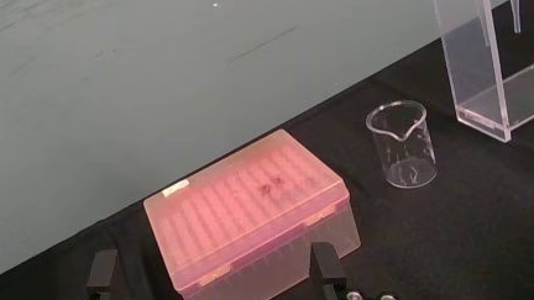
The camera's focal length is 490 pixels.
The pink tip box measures 11.6 centimeters across.
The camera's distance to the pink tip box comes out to 30.1 centimeters.
